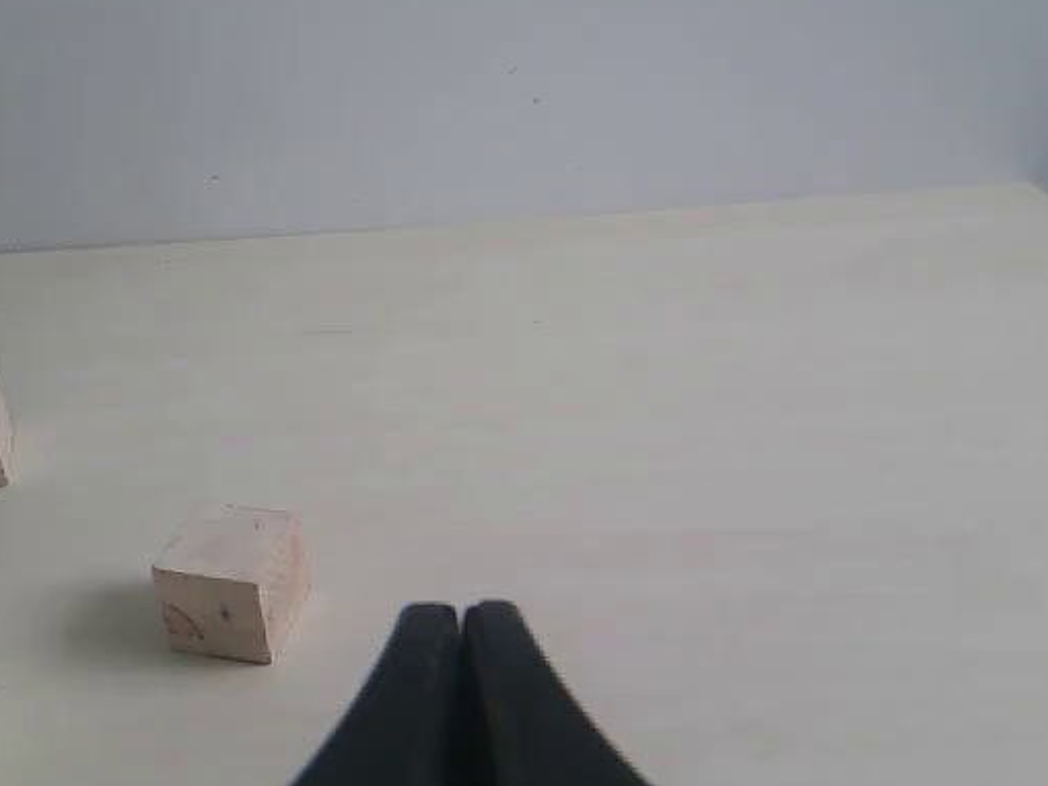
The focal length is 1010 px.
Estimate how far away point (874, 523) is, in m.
0.412
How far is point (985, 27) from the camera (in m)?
0.633
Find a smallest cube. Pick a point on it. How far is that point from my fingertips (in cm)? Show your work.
Where the fingertips would meet: at (460, 680), depth: about 12.0 cm
Smallest cube: at (229, 579), depth: about 34.5 cm
Ahead = object depth - fingertip depth = 34.5 - 12.0 = 22.5 cm
Right of the fingertips: about -7.5 cm
Down from the fingertips: about 2.8 cm
Distance = sqrt(ahead^2 + right^2 + down^2) = sqrt(22.5^2 + (-7.5)^2 + 2.8^2) = 23.9 cm
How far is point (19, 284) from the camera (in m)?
0.643
